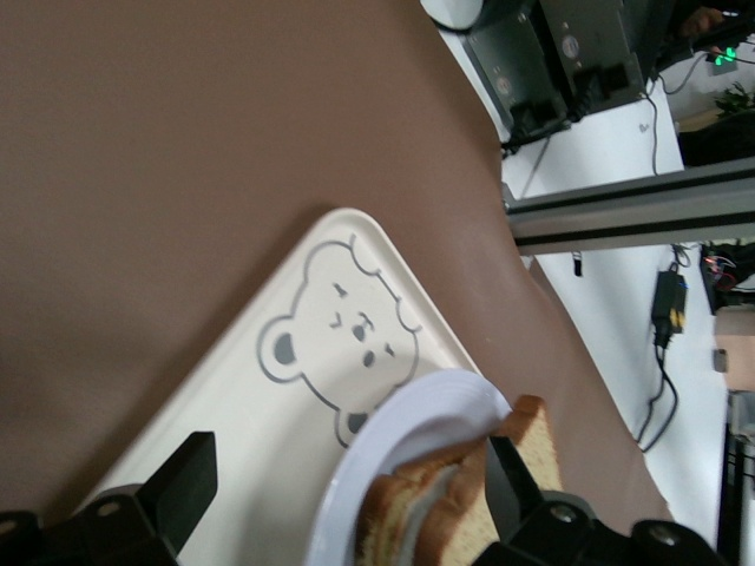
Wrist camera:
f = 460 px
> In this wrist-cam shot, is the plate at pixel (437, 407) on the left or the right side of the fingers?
right
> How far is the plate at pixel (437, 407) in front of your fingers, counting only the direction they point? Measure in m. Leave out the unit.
0.125
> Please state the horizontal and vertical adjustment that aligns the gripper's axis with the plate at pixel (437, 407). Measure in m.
right by 0.046 / down by 0.025
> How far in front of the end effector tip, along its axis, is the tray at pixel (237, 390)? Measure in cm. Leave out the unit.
6.1
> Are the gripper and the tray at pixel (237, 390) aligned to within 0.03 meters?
no
